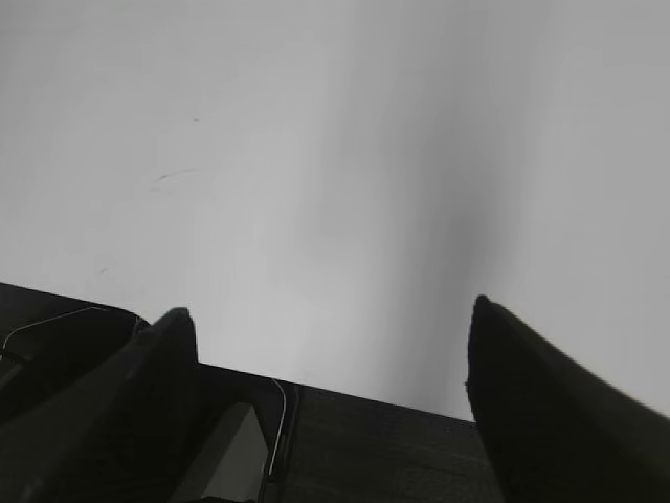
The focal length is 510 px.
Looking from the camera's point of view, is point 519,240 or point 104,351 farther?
point 104,351

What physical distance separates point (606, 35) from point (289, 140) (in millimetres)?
244

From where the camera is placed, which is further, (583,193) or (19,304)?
(19,304)

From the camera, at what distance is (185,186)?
14.37 inches

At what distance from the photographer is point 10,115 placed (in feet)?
1.204

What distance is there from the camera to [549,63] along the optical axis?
1.232 ft

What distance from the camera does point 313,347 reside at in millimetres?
358

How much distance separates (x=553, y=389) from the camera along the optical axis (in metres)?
0.083

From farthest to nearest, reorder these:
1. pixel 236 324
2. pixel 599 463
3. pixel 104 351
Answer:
pixel 104 351 → pixel 236 324 → pixel 599 463

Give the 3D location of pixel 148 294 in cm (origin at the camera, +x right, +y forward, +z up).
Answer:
(-13.2, 35.9, -4.3)

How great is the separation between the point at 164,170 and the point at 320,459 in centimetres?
101.4

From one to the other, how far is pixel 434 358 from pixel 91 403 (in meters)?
0.305

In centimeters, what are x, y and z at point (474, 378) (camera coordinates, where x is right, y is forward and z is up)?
(3.1, 11.6, -3.3)

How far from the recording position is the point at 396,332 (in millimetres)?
360

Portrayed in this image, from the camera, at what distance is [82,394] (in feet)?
0.268

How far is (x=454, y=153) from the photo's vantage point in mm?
370

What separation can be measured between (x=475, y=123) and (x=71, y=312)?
101.7cm

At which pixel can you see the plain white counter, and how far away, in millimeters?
(336, 157), 368 millimeters
